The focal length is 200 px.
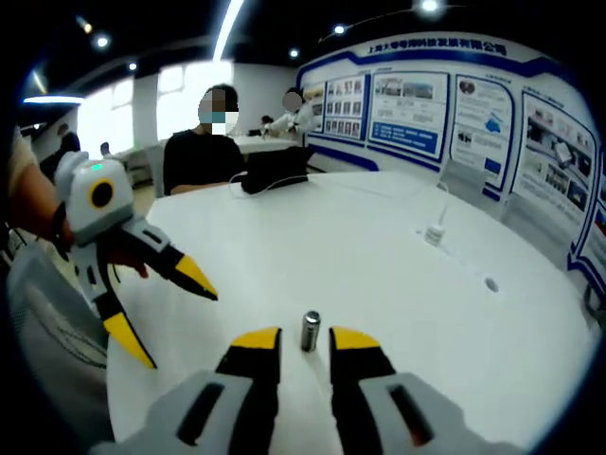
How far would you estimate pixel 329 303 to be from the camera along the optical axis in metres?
0.234

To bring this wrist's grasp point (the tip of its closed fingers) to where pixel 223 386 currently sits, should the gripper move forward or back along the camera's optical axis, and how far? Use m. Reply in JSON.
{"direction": "back", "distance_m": 0.077}

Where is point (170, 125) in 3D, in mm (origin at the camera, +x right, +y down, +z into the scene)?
(-2888, -2334, 3044)

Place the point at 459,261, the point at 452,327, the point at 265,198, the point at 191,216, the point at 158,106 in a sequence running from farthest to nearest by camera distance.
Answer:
the point at 158,106 → the point at 265,198 → the point at 191,216 → the point at 459,261 → the point at 452,327

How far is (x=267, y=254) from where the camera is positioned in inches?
12.29

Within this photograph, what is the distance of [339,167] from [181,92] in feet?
12.362

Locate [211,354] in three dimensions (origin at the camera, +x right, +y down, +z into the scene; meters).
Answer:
(-0.097, 0.122, 0.160)

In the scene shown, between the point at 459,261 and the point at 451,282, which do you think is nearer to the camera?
the point at 451,282

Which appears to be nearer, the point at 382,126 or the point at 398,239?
the point at 398,239

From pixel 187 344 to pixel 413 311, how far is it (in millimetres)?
275

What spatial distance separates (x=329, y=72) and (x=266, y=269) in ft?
12.992

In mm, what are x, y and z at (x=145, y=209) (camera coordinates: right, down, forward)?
(-2464, -383, 2302)

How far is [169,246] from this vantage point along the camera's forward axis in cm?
16.0

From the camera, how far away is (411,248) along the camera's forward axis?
1.136 feet

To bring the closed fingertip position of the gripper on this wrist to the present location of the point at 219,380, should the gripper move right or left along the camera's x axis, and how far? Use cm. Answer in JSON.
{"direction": "left", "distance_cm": 3.4}

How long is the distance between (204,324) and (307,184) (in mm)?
534

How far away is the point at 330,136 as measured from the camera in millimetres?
3312

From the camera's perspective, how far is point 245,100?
358.8cm

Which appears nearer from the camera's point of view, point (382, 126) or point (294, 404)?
point (294, 404)

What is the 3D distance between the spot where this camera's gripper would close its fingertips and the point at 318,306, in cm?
10.8

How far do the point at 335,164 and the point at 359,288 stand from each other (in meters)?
3.497

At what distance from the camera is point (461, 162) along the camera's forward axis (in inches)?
57.78

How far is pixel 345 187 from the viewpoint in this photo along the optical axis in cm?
64.3

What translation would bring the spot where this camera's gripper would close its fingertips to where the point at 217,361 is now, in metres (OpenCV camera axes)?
(-0.092, 0.064, 0.029)

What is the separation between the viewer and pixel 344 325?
20.7 centimetres

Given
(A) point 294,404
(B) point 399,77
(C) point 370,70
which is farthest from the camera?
(C) point 370,70

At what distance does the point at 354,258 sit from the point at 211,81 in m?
4.788
